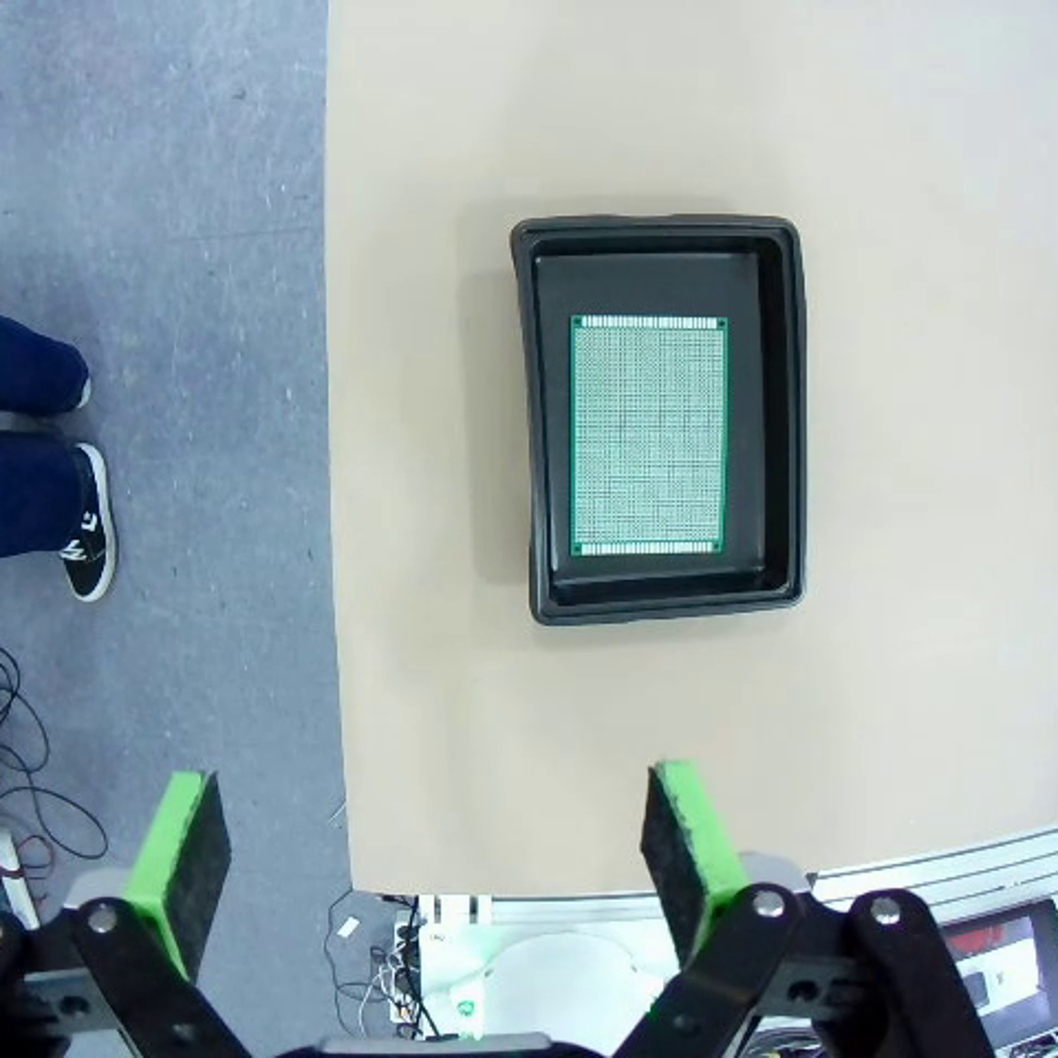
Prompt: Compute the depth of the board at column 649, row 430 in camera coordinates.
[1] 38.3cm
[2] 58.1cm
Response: 1

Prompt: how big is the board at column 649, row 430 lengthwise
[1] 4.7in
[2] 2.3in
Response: 1

